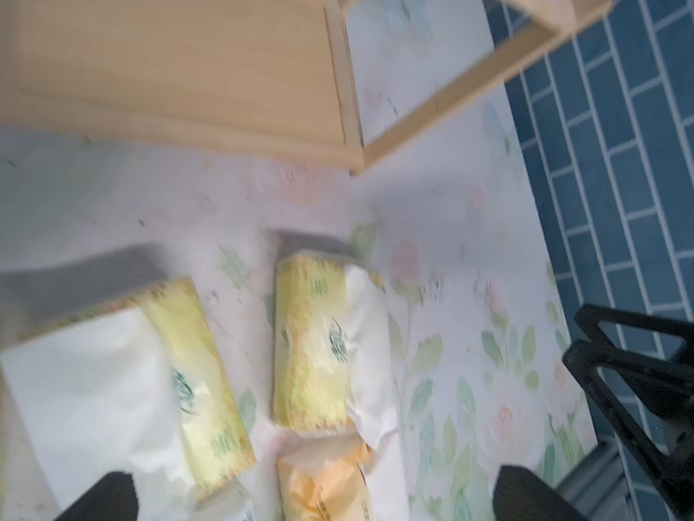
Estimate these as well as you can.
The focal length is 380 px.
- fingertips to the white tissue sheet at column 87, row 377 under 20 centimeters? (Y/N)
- Y
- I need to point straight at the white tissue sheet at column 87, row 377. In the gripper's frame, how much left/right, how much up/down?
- 11.7 centimeters to the left, then 5.1 centimeters down
